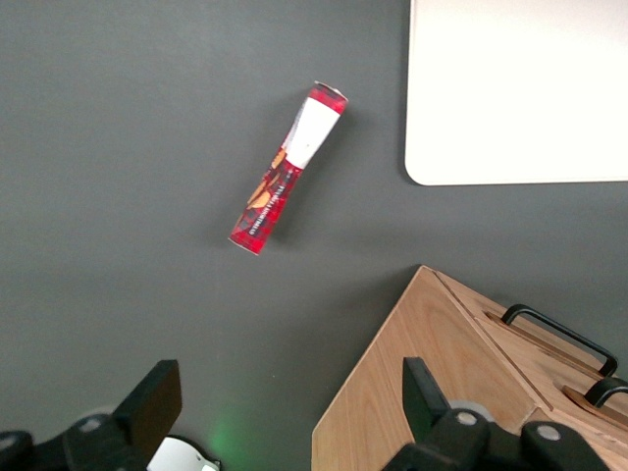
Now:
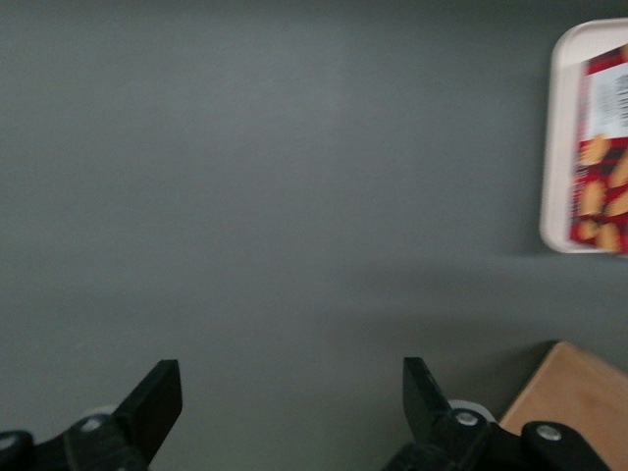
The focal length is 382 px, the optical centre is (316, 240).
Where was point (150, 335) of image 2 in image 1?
[46, 272]
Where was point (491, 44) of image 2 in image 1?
out of view
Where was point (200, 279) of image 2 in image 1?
[91, 216]
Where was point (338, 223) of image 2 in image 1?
[222, 159]
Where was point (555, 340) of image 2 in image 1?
[418, 265]
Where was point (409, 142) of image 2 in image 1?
[285, 80]
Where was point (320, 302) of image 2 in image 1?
[210, 235]
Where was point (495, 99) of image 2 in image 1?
[363, 39]
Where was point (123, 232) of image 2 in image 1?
[3, 169]
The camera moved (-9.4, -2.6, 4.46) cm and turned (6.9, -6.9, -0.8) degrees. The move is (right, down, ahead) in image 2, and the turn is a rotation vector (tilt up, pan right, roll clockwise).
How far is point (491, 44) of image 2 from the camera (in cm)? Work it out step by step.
In image 1: out of view, so can't triangulate
Depth ≈ 45.0 cm
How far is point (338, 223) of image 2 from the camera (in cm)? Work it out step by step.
In image 1: (222, 159)
Lens distortion: small
Corrected for the turn = (222, 159) rotated by (-6.9, 6.9, 0.8) degrees = (272, 206)
Shift in x = 272 − 338 = -66 px
Pixels from centre = 272 − 316 = -44 px
Depth = (focal length × move right − pixels from centre × move ahead) ÷ shift = (382 × (-9.4) − (-44) × 4.46) ÷ (-66) = (-3590.8 − (-196.24)) ÷ (-66) = -3394.56 ÷ (-66) = 51.4 cm
